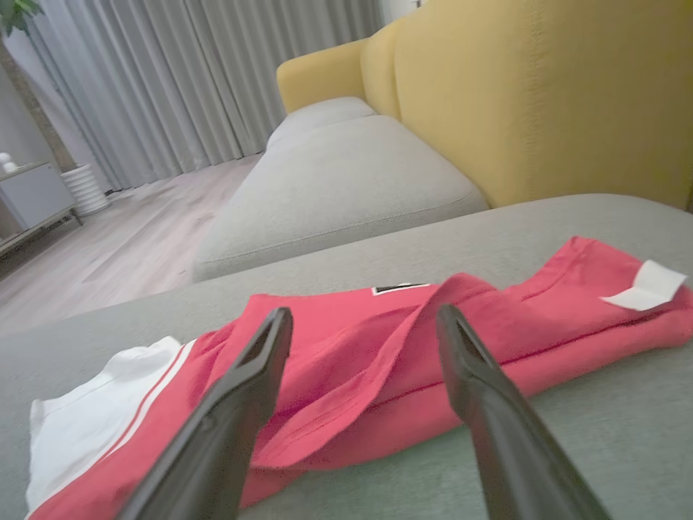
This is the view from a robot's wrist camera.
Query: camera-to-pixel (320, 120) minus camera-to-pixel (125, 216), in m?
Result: -0.86 metres
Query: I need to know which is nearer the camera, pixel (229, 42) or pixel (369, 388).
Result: pixel (369, 388)
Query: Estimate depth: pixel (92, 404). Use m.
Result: 0.28 metres
